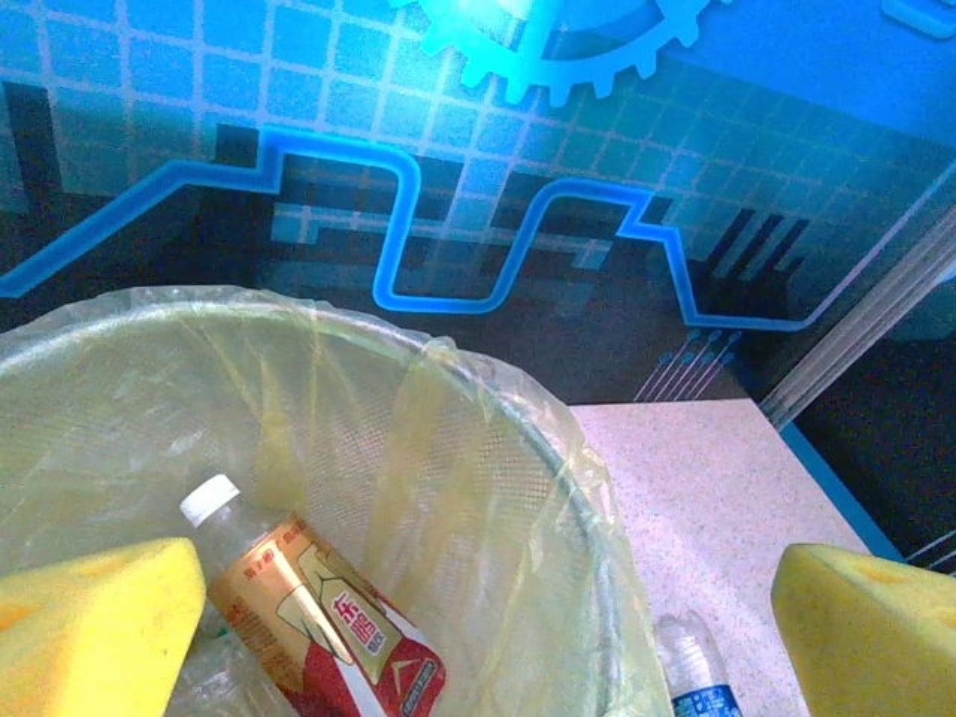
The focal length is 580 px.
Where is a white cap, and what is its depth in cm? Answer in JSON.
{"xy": [217, 492], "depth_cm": 33.4}
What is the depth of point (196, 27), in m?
0.328
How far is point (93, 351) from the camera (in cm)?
24.1
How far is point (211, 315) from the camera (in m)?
0.269
